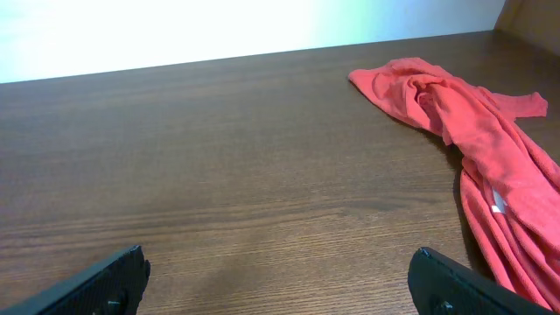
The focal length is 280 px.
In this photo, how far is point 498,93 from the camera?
16.72 inches

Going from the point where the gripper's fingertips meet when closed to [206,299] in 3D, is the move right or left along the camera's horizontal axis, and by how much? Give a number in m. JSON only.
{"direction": "left", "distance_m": 0.056}

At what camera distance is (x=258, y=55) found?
1.911ft

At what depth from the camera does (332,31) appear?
57.6 centimetres

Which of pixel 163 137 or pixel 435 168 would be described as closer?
pixel 435 168

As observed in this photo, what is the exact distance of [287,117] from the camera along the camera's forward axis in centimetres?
41.0

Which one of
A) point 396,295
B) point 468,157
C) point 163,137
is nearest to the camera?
point 396,295

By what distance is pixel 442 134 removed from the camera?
1.104ft

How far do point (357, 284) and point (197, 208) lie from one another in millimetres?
170

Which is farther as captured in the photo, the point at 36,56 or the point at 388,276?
the point at 36,56

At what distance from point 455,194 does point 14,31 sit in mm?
740

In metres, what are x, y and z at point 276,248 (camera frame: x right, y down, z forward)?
(0.000, 0.083, 0.256)

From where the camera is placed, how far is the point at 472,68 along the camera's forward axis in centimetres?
48.6

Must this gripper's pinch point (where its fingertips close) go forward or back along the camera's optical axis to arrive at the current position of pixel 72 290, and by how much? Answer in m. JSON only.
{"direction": "back", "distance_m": 0.032}

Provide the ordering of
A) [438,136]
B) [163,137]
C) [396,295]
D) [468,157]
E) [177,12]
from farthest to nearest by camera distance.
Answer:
1. [177,12]
2. [163,137]
3. [438,136]
4. [468,157]
5. [396,295]

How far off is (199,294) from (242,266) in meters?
0.04

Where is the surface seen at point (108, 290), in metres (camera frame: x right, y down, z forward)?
(-0.045, 0.036, 0.075)

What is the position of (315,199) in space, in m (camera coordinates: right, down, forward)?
(0.039, 0.045, 0.295)

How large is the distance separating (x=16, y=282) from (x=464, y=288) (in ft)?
1.11

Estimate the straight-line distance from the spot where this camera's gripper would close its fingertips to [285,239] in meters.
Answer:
0.17

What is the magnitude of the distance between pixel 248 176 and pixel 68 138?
283 mm

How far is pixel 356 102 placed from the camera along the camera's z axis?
42.6cm

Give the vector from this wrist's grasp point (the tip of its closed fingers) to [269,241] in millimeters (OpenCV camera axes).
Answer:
(-8, 43, 168)

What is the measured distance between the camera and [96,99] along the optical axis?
48.8 cm

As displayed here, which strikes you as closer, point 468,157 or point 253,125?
point 468,157

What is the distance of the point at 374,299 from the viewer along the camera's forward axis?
0.717 feet

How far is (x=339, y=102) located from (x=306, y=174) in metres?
0.16
